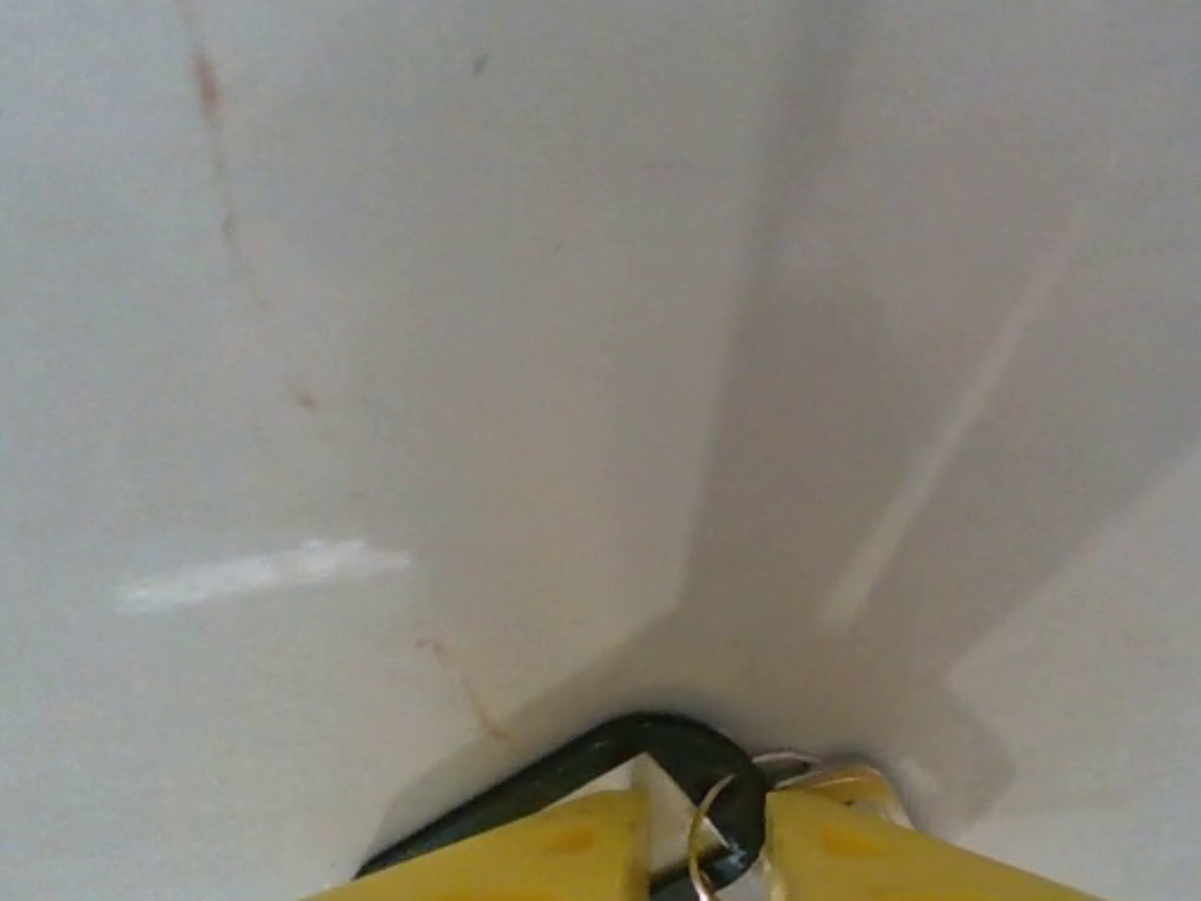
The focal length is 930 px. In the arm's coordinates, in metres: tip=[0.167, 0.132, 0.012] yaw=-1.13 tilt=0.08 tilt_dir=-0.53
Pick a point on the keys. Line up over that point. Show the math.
Keys: at (679, 743)
Where the gripper would land: (708, 835)
Gap right in the image ≈ -0.003 m
Gap up in the image ≈ 0.012 m
Image right, in the arm's axes = (cos(yaw), sin(yaw)) = (cos(-1.13), sin(-1.13)) = (0.427, -0.904)
Image up, in the arm's axes = (-sin(yaw), cos(yaw)) = (0.904, 0.427)
Move = gap right · image right + gap up · image up = -0.003 · (0.427, -0.904) + 0.012 · (0.904, 0.427) = (0.010, 0.008) m
Goal = tip + move = (0.167, 0.132) + (0.010, 0.008) = (0.177, 0.140) m
Distance to move = √(0.010² + 0.008²) = 0.013 m
Lined up before the move (within 0.02 m)? 0.013 < 0.02, so yes
